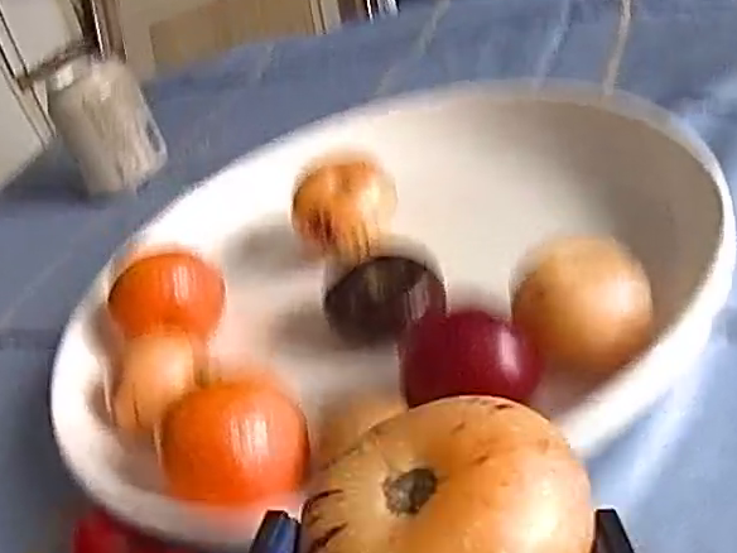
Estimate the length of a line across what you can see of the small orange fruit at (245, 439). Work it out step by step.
Physical span ≈ 4.4 cm
Opposite edges: (158, 444), (308, 437)
Span in pixels = √((308 − 158)² + (444 − 437)²) = 150 px
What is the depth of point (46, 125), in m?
1.467
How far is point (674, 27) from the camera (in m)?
0.454
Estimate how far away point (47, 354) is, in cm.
36.1
